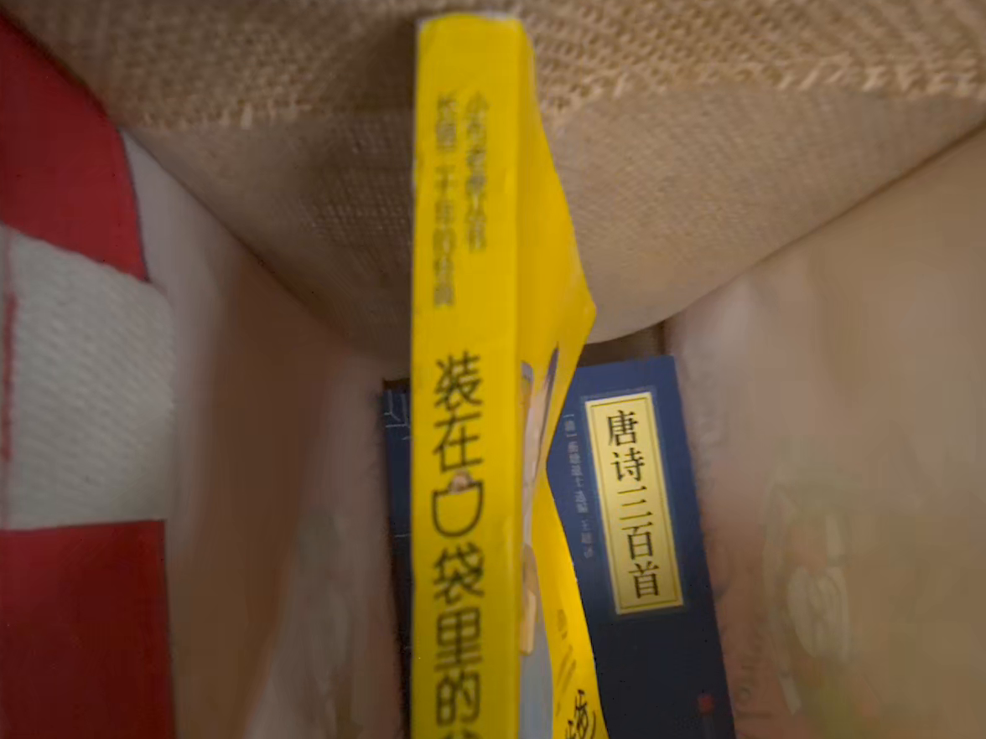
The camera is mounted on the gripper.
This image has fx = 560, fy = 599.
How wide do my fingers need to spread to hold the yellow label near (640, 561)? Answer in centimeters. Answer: 2.7 cm
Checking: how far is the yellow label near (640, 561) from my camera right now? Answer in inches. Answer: 8.6 in
